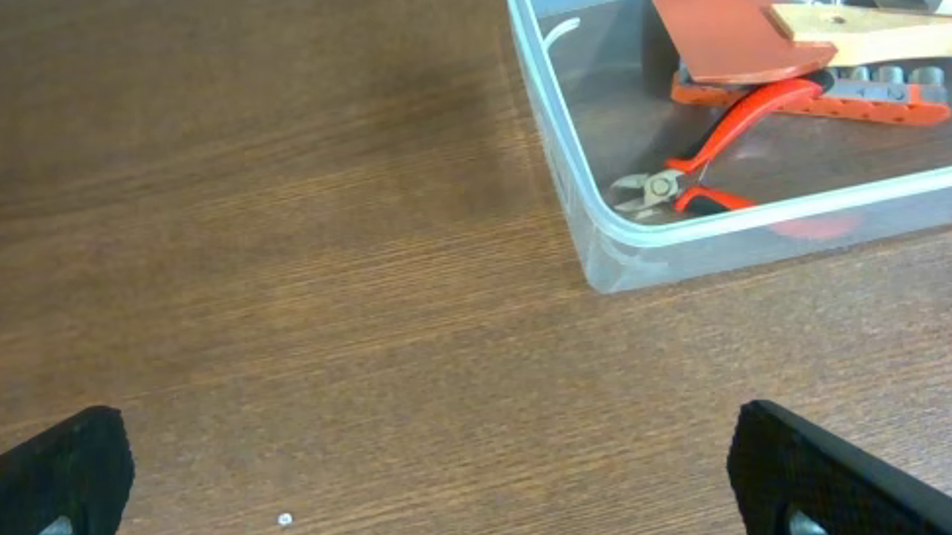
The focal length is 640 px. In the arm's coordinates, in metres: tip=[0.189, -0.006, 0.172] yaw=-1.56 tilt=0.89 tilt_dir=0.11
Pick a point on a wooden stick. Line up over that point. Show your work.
Wooden stick: at (923, 46)
Going straight down, the gripper lands at: (489, 480)
Gap right in the image ≈ 0.208 m
Gap up in the image ≈ 0.186 m
Image right, in the arm's axes = (cos(yaw), sin(yaw)) = (cos(-1.56), sin(-1.56)) = (0.011, -1.000)
Image up, in the arm's axes = (-sin(yaw), cos(yaw)) = (1.000, 0.011)
Move = gap right × image right + gap up × image up = 0.208 × (0.011, -1.000) + 0.186 × (1.000, 0.011) = (0.188, -0.206) m
Target = tip + move = (0.189, -0.006) + (0.188, -0.206) = (0.377, -0.212) m
Length of the move = √(0.188² + (-0.206)²) = 0.279 m
Already lined up (within 0.02 m)? 0.279 ≥ 0.02, so no
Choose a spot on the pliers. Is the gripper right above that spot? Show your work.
Pliers: at (753, 108)
Going straight down, the gripper lands at: (489, 480)
Gap right in the image ≈ 0.127 m
Gap up in the image ≈ 0.158 m
Image right, in the arm's axes = (cos(yaw), sin(yaw)) = (cos(-1.56), sin(-1.56)) = (0.011, -1.000)
Image up, in the arm's axes = (-sin(yaw), cos(yaw)) = (1.000, 0.011)
Move = gap right × image right + gap up × image up = 0.127 × (0.011, -1.000) + 0.158 × (1.000, 0.011) = (0.159, -0.125) m
Target = tip + move = (0.189, -0.006) + (0.159, -0.125) = (0.348, -0.131) m
Length of the move = √(0.159² + (-0.125)²) = 0.202 m
Lined up (within 0.02 m)? 0.202 ≥ 0.02, so no
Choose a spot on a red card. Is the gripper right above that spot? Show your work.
Red card: at (727, 36)
Going straight down, the gripper lands at: (489, 480)
Gap right in the image ≈ 0.121 m
Gap up in the image ≈ 0.197 m
Image right, in the arm's axes = (cos(yaw), sin(yaw)) = (cos(-1.56), sin(-1.56)) = (0.011, -1.000)
Image up, in the arm's axes = (-sin(yaw), cos(yaw)) = (1.000, 0.011)
Move = gap right × image right + gap up × image up = 0.121 × (0.011, -1.000) + 0.197 × (1.000, 0.011) = (0.198, -0.119) m
Target = tip + move = (0.189, -0.006) + (0.198, -0.119) = (0.387, -0.125) m
Length of the move = √(0.198² + (-0.119)²) = 0.231 m
Lined up (within 0.02 m)? 0.231 ≥ 0.02, so no
